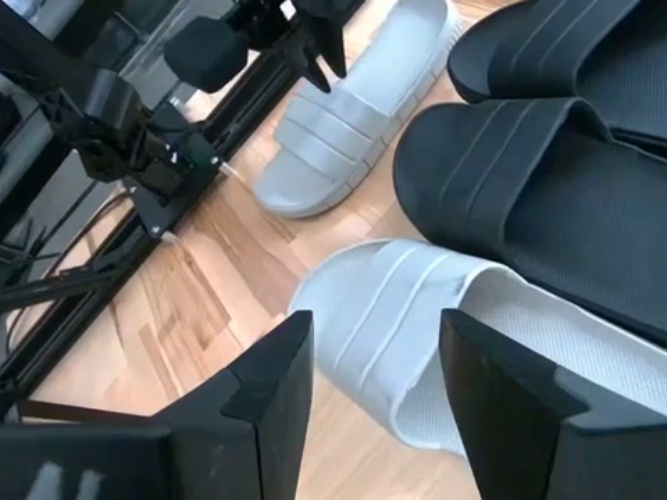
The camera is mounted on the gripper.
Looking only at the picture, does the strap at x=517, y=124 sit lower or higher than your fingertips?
The strap at x=517, y=124 is higher in the picture.
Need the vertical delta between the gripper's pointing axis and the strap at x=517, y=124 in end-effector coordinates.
In the wrist view, the vertical jog that puts the tool tip in line with the strap at x=517, y=124 is 1.4 inches up.
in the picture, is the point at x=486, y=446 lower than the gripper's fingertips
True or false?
True.
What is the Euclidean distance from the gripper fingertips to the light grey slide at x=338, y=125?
From the fingertips, the distance to the light grey slide at x=338, y=125 comes to 12.0 inches.
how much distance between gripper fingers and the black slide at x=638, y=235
From the end effector fingertips to the black slide at x=638, y=235 it is 6.7 inches.
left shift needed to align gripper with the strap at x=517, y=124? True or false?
False
